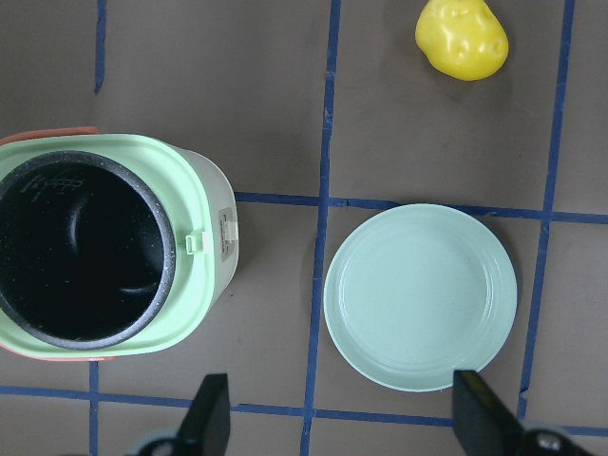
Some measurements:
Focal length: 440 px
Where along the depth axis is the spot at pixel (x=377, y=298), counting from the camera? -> 19 inches
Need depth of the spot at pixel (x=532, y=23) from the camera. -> 18 inches
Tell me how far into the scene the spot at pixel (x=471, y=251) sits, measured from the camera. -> 18 inches
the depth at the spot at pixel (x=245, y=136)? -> 19 inches
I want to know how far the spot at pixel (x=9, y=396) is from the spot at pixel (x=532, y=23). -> 28 inches
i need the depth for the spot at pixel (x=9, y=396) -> 20 inches
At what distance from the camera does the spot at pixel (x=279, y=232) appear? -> 19 inches
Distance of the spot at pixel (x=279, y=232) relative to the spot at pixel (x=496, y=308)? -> 10 inches
